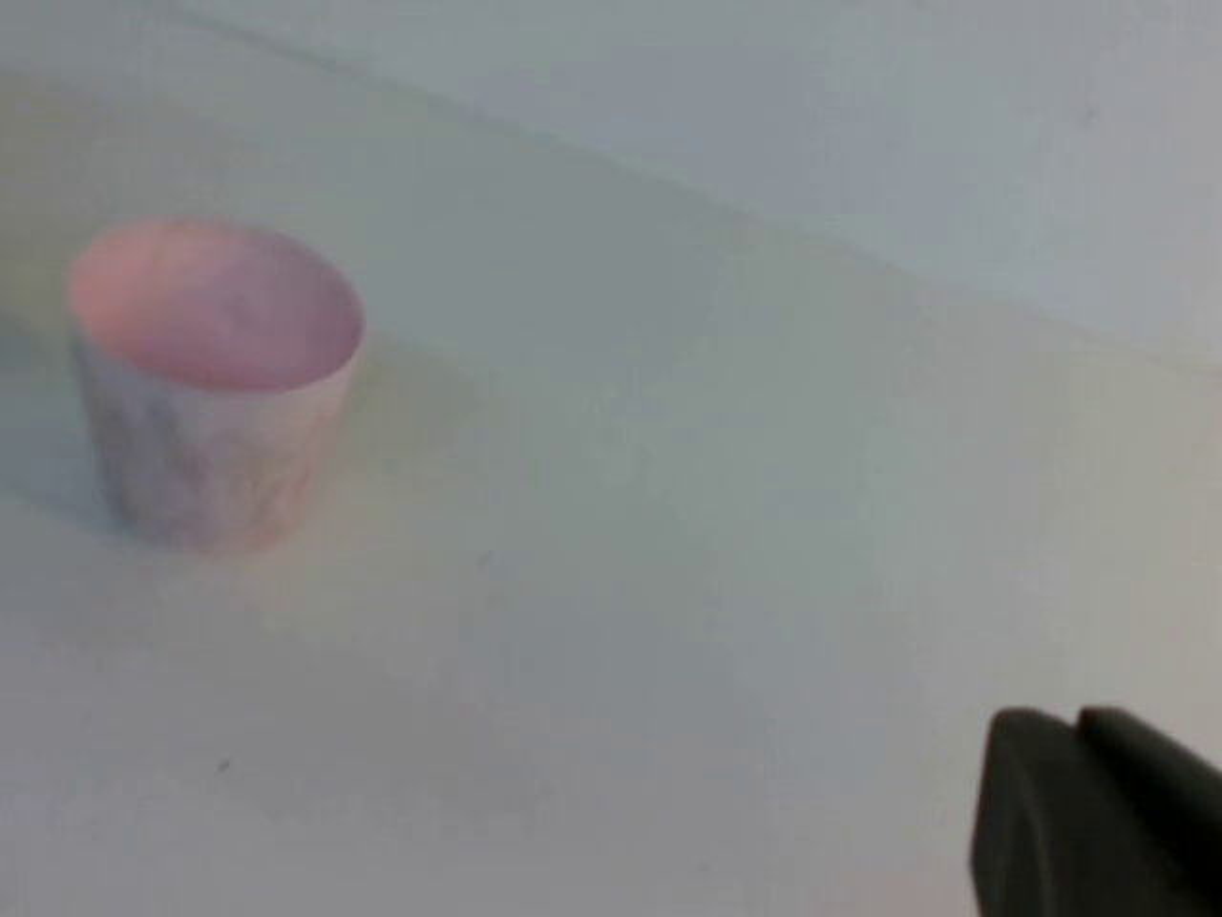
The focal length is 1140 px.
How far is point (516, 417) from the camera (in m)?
0.452
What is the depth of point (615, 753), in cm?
35.8
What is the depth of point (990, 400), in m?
0.575
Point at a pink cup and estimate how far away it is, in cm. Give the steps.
Location: (218, 333)
Opposite edges: (216, 220), (216, 551)
Span in pixels = 551 - 220 = 331 px
True span ≈ 9.9 cm
Distance = focal length × true span / span in pixels = 1140 × 9.9 / 331 = 34.1 cm
